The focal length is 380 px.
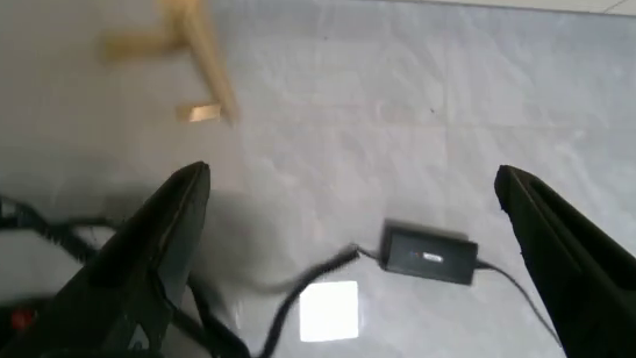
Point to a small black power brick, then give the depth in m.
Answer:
(428, 252), 0.801 m

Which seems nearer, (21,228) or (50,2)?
(21,228)

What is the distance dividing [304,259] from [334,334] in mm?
176

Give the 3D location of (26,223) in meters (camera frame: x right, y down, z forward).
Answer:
(-0.405, 0.062, 0.533)

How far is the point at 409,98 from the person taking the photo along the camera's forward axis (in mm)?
851

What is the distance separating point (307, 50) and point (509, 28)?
0.489 meters

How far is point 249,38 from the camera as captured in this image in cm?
80.9

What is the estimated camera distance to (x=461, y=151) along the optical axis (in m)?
0.858

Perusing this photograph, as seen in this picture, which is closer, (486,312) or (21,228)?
(21,228)

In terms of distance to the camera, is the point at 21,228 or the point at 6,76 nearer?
the point at 21,228

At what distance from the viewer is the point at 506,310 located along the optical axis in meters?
0.852

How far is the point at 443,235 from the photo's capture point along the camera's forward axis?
838 millimetres

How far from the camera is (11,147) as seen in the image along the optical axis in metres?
0.749

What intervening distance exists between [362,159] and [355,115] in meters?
0.098

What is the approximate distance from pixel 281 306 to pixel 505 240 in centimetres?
52.2

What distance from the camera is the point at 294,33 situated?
2.696ft

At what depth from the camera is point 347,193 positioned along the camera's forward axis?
816 mm

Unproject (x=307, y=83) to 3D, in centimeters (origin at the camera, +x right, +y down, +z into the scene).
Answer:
(-2.3, -20.5, 81.8)
